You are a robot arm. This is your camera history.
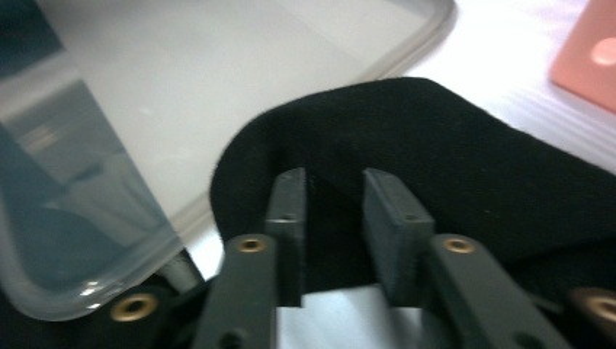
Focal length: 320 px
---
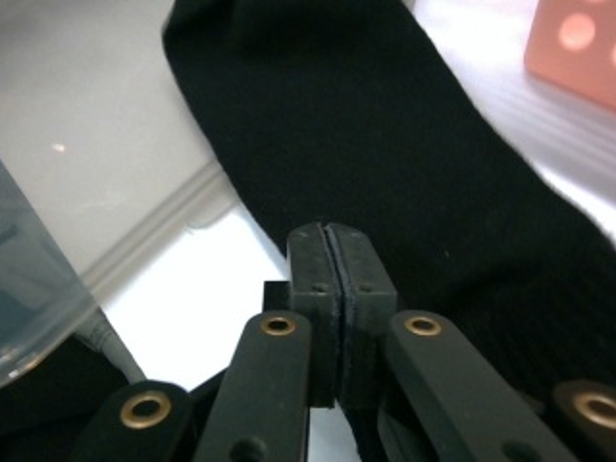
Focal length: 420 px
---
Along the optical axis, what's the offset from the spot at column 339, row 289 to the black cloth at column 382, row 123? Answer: By about 5.6 cm.
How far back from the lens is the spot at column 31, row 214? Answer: It's roughly 15.3 cm from the lens.
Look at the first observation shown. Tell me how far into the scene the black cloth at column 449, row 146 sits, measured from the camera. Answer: It's about 10.3 cm away.
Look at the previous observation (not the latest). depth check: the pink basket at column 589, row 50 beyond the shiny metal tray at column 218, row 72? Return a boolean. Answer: false
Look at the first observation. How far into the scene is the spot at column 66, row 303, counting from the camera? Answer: The camera is 11.1 cm from the spot at column 66, row 303.
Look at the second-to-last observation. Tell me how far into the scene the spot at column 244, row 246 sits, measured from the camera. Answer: Close to 6.9 cm.
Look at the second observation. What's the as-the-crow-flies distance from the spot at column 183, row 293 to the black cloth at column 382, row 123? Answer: Estimated: 8.3 cm.
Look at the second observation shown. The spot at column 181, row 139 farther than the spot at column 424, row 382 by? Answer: About 10.2 cm.
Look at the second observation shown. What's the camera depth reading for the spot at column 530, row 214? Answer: That's 10.3 cm.
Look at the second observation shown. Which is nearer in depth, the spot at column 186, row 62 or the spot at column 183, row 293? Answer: The spot at column 183, row 293 is in front.
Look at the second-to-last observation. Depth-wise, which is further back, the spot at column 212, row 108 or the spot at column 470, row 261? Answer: Farther: the spot at column 212, row 108
